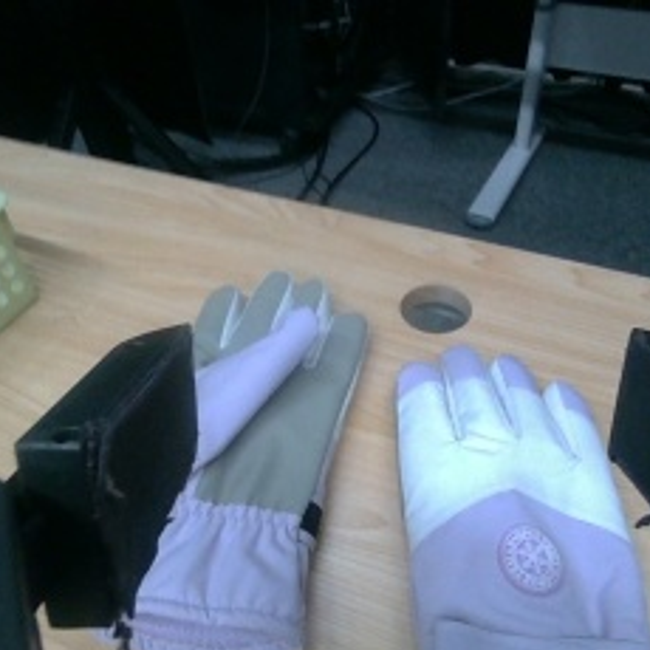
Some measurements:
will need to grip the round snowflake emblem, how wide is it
0.03 m.
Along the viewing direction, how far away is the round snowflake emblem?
0.27 m.
